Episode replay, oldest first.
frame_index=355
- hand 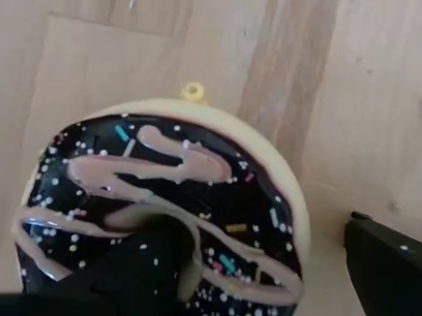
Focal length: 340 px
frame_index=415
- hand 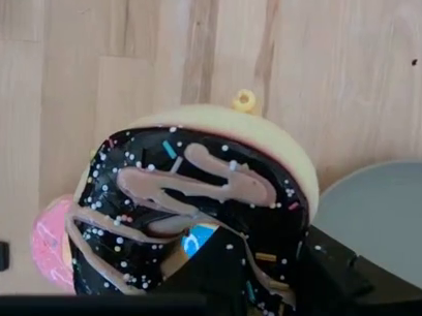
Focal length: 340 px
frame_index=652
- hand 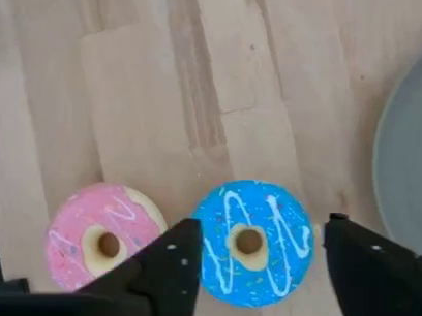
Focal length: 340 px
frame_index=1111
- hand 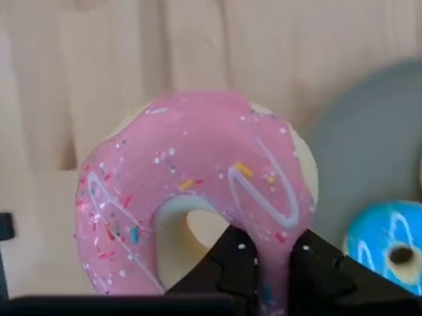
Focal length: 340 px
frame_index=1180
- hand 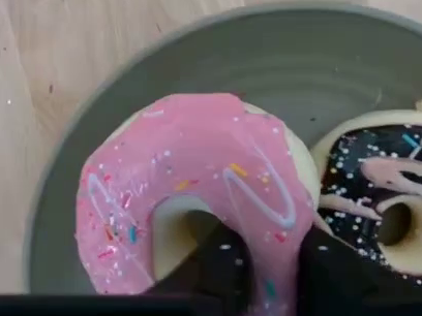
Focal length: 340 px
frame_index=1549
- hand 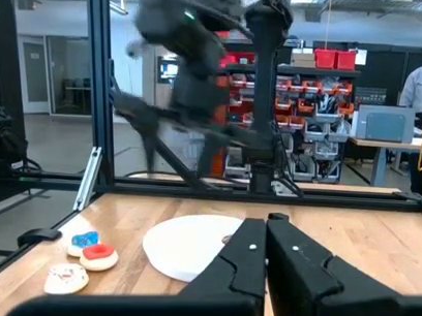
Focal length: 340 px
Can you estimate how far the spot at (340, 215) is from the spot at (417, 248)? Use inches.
about 6.2 in
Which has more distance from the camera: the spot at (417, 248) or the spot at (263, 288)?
the spot at (417, 248)
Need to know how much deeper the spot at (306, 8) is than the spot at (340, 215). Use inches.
about 145.4 in
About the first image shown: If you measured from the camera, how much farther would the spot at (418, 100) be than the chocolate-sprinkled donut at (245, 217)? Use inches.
about 0.8 in
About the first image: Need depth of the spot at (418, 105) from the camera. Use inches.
about 3.9 in
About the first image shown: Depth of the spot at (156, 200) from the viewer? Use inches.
about 3.3 in
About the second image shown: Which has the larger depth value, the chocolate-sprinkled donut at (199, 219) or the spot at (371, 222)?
the spot at (371, 222)
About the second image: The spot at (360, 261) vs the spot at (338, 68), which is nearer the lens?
the spot at (360, 261)
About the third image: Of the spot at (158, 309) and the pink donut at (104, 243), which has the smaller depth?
the spot at (158, 309)
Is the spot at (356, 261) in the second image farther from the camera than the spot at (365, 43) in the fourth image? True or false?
false
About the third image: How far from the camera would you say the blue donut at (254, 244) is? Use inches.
about 8.4 in
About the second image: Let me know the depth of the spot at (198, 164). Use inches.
about 3.0 in
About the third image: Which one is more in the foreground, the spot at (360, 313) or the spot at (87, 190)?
the spot at (360, 313)
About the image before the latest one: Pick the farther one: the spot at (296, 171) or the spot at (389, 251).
the spot at (389, 251)
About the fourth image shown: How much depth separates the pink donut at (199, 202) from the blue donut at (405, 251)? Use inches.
about 5.6 in
